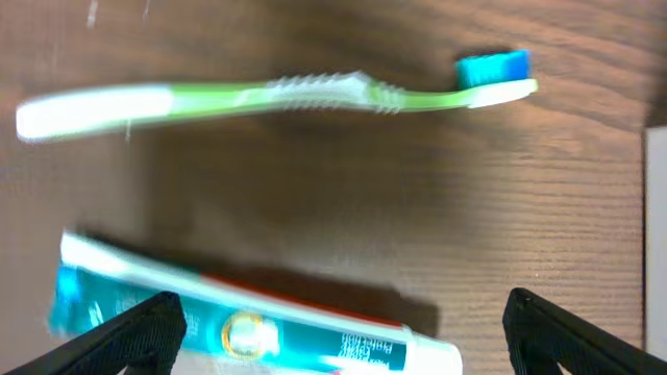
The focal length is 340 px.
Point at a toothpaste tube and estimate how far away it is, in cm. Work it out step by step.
Position in the image: (248, 324)
Edge pixels: (56, 282), (443, 341)
Span in the image = √((443 - 56)² + (341 - 282)²) = 391 px
Real span ≈ 13.8 cm
Depth = focal length × real span / span in the image = 340 × 13.8 / 391 = 12.0 cm
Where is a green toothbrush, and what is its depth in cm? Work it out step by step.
Position in the image: (75, 114)
Edge pixels: (17, 121), (528, 76)
Span in the image = √((528 - 17)² + (121 - 76)²) = 513 px
Real span ≈ 19.0 cm
Depth = focal length × real span / span in the image = 340 × 19.0 / 513 = 12.6 cm
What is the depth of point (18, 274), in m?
0.118
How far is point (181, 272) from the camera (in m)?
0.117
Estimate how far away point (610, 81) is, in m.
0.150
